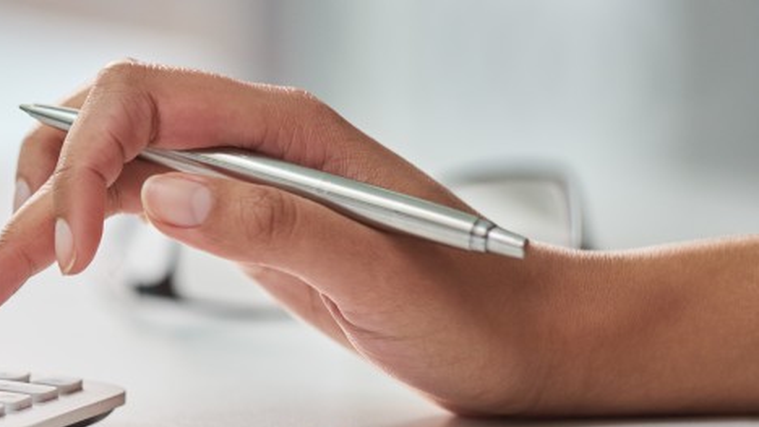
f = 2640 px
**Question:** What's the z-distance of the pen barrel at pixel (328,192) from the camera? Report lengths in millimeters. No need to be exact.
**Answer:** 659 mm

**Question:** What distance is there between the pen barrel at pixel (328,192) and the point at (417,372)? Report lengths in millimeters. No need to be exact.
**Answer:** 57 mm

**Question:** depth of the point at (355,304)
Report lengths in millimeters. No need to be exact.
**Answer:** 667 mm

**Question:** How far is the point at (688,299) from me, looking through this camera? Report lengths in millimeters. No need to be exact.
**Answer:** 698 mm

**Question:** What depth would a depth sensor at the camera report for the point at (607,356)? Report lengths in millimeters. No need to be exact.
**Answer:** 683 mm

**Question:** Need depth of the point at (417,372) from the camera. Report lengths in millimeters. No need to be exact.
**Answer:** 683 mm

